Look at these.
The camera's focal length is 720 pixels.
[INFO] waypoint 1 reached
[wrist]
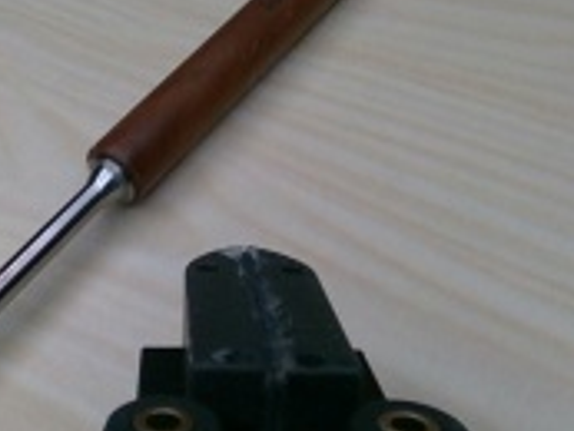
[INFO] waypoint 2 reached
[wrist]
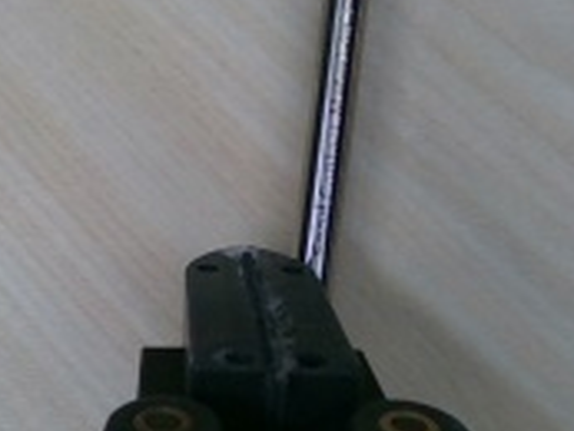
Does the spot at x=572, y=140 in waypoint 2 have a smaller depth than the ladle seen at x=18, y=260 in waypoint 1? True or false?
true
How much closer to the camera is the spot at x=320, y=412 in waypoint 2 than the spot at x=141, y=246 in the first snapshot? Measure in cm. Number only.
9.7
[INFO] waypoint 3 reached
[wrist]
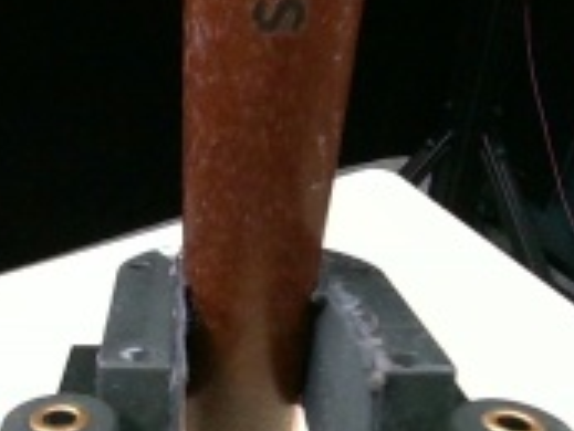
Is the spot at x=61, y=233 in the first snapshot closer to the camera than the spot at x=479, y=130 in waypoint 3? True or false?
true
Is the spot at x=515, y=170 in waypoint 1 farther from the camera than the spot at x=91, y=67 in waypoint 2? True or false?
true
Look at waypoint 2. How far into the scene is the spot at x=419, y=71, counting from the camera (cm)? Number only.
12.3
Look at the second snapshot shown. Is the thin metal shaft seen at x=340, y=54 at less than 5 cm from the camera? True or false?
false
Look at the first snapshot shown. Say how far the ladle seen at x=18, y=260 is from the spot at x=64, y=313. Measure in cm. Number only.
1.6
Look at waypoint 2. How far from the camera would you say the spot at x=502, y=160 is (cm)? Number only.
12.3
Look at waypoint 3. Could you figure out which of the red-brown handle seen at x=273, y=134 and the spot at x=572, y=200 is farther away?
spot at x=572, y=200
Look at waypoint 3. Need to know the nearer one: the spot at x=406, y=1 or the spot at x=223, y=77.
spot at x=223, y=77
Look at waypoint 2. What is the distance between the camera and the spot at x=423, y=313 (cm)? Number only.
11.9
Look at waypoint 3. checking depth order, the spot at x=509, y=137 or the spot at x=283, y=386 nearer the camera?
spot at x=283, y=386
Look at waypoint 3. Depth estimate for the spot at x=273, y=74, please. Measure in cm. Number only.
7.4
